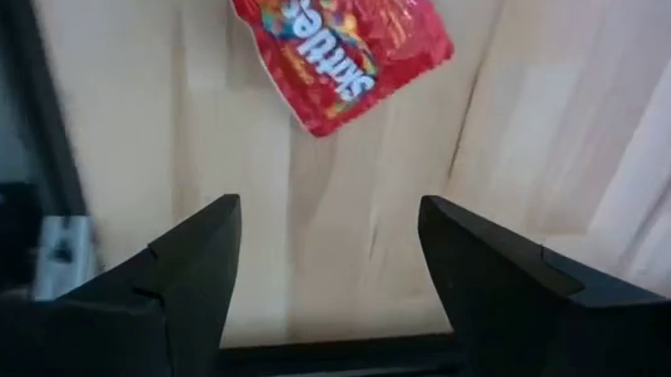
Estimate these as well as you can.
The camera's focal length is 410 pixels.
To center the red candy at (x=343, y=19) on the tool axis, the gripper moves 4 mm to the right and 48 mm up.
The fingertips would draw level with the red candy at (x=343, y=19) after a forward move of 64 mm.
